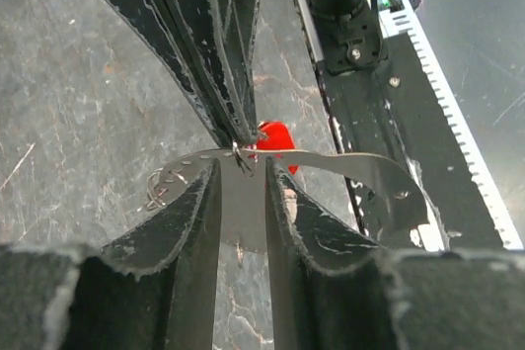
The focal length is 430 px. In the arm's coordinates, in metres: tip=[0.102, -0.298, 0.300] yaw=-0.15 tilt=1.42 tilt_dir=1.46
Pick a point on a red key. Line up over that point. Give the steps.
Red key: pixel (276, 141)
Spot straight below the gripper: (328, 288)
Offset right in the picture ≈ 0.008 m (measured in the arm's xy plane; from this camera angle, the point appears left of the landing spot)
Offset up in the picture ≈ 0.019 m
Picture right, in the arm's axes = (cos(yaw), sin(yaw)) = (cos(-0.15), sin(-0.15)) = (0.989, -0.149)
Picture up, in the arm's axes = (-sin(yaw), cos(yaw)) = (0.149, 0.989)
Move = offset right · picture right + offset up · picture up = 0.008 · (0.989, -0.149) + 0.019 · (0.149, 0.989) = (0.011, 0.018) m
New position = tip + move = (0.102, -0.298) + (0.011, 0.018) = (0.113, -0.280) m
Length of the move = √(0.011² + 0.018²) = 0.021 m
Lined up before moving (within 0.02 m)? 0.021 ≥ 0.02, so no
